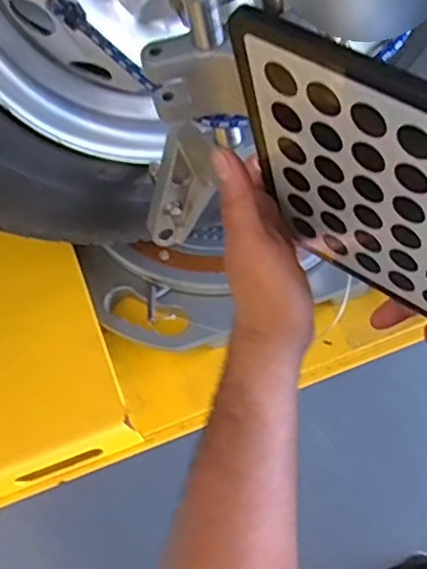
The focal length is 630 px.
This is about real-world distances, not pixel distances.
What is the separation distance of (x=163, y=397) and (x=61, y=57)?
0.332 meters

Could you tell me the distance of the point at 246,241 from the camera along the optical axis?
36.8 cm

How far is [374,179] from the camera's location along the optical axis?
1.086 ft

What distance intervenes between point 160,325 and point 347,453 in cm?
38.5

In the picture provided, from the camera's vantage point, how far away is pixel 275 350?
0.376 metres

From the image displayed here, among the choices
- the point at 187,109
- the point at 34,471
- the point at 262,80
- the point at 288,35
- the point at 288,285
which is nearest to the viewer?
the point at 288,35

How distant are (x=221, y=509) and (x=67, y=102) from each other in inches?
15.22

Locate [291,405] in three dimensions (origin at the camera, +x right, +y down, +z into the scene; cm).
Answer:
(4.8, 7.4, 37.8)

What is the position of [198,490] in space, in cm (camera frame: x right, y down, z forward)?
(-0.8, 11.5, 34.3)

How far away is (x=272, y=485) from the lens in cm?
34.8

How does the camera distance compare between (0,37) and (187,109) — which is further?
(0,37)

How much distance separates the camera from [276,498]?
0.346 meters

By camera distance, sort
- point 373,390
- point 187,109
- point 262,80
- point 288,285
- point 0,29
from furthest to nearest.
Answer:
point 373,390, point 0,29, point 187,109, point 288,285, point 262,80

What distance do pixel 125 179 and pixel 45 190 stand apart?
7.2 cm

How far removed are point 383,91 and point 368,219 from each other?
0.098m

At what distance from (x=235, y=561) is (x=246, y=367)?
11.1cm

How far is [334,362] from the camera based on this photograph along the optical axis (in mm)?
678

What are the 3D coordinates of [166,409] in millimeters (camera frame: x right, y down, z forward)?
(-49, 135, 674)

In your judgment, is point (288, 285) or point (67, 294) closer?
point (288, 285)

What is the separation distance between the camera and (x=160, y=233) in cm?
61.5

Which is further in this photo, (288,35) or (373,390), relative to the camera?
(373,390)

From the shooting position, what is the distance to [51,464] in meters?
0.630

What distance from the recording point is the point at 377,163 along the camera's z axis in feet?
1.050
